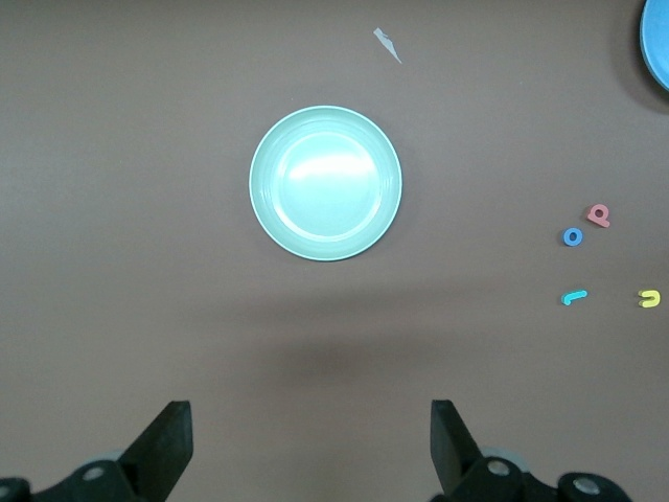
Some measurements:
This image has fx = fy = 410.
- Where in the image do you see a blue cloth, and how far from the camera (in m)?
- I can't see the blue cloth here.
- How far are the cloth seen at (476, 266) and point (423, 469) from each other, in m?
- I can't spot any cloth.
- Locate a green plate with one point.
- (325, 183)
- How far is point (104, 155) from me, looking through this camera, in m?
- 0.547 m
